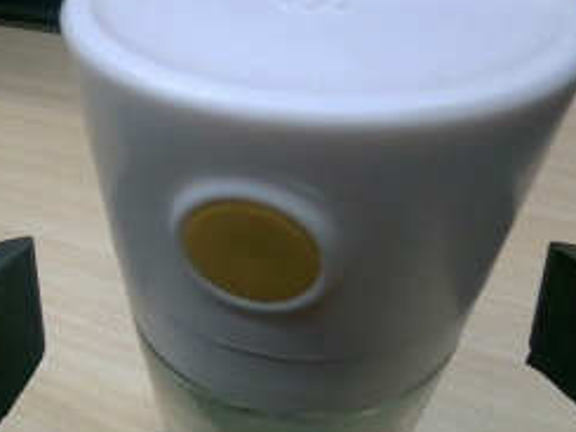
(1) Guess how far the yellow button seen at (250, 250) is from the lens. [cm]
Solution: ~4.6 cm
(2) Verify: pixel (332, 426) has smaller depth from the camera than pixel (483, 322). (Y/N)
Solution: Y
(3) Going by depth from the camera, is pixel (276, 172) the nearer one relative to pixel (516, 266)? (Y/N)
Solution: Y
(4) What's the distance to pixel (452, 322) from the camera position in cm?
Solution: ~6.5 cm
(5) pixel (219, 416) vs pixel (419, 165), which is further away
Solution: Pixel (219, 416)
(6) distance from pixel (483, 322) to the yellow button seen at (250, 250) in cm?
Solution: ~16.1 cm
